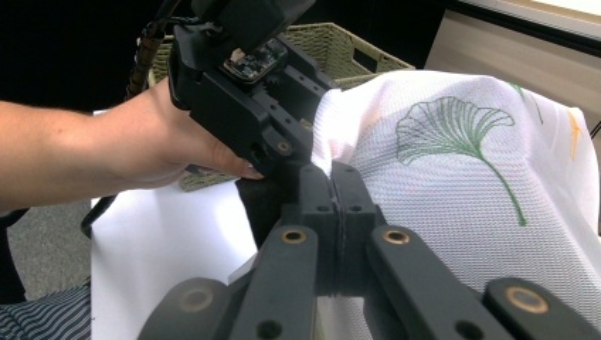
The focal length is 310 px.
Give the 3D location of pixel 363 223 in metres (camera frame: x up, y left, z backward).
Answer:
(-0.014, -0.017, -0.081)

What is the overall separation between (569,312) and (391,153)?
0.339ft

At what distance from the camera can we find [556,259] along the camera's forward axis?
0.11 m

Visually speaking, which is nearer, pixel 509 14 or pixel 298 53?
pixel 298 53

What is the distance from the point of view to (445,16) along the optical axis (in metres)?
1.43

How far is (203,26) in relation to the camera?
155 millimetres

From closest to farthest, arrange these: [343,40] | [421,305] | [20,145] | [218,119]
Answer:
[421,305], [218,119], [20,145], [343,40]

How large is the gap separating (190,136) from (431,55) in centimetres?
166.6

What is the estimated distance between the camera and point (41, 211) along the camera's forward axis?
122.0cm

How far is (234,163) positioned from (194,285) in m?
0.12

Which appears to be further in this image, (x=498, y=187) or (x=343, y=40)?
(x=343, y=40)

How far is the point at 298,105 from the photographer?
18.7cm

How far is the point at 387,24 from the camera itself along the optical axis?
1.23 m

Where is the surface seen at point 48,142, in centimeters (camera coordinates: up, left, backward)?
(1.8, 16.2, -19.7)

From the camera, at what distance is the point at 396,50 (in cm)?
133.1

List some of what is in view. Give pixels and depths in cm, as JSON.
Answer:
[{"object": "basket", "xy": [340, 43], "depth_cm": 63.9}]

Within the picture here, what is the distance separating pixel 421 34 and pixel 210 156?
1.44 metres

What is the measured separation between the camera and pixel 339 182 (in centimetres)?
9.8
